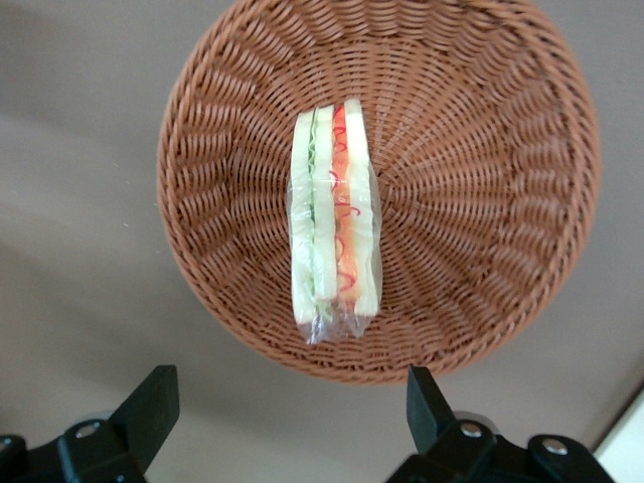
How far does the arm still need to advance before the fingertips are even with the basket seen at 483,201?
14.3 centimeters

How far is the basket seen at 483,201 laterally from where the fingertips are?
right by 13.3 centimeters

With depth held fixed, what translation aligns the gripper with the sandwich seen at 336,216?
right by 1.9 centimeters; up by 5.9 centimeters

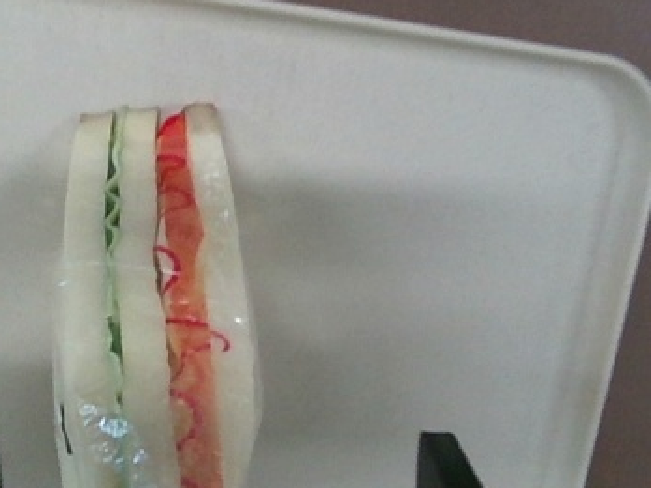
How far does the arm still need to advance before the fingertips are even with the sandwich seen at 154,335?
2.3 centimeters

How far is the sandwich seen at 154,335 laterally from where the fingertips are?
left by 1.7 centimeters

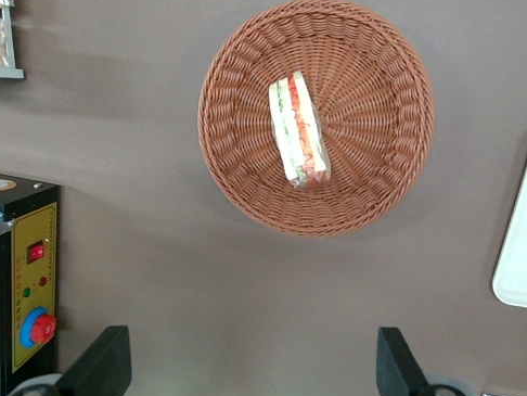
How far does the arm still need to advance before the fingertips are even with the sandwich?
33.6 centimeters

How far is the sandwich laterally from where the fingertips are?
right by 2.6 centimeters

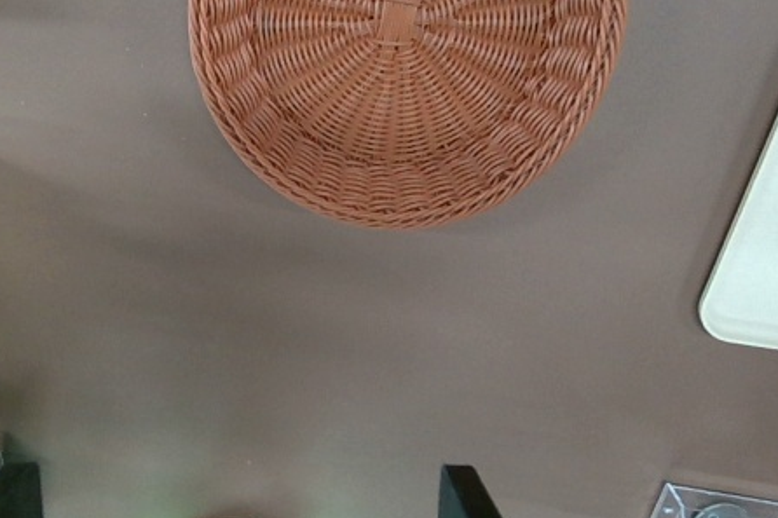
How far does the arm still need to advance before the fingertips are even with the basket seen at 409,14?
36.4 centimeters

How far is the basket seen at 409,14 laterally from where the fingertips are?
right by 9.7 centimeters

